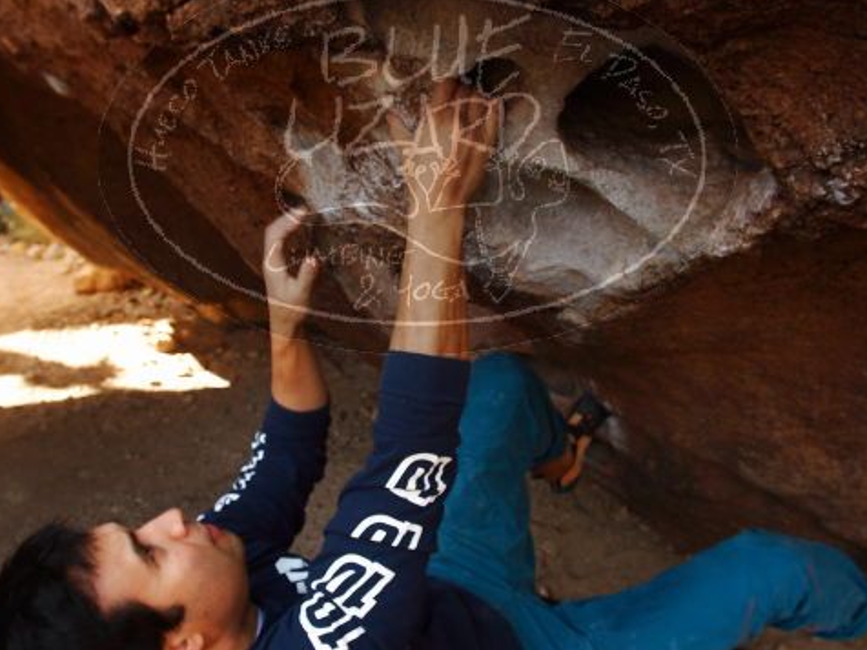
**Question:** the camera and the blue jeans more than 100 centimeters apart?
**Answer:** yes

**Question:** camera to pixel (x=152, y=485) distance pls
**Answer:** 287 centimeters

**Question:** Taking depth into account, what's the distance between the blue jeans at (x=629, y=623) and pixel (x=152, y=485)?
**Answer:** 151 centimeters

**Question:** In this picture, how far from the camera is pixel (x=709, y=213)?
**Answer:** 152 centimeters

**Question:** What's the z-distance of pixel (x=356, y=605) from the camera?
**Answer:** 135 centimeters

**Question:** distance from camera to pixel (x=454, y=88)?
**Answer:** 145 centimeters

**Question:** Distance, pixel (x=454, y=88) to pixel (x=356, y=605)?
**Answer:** 67 centimeters

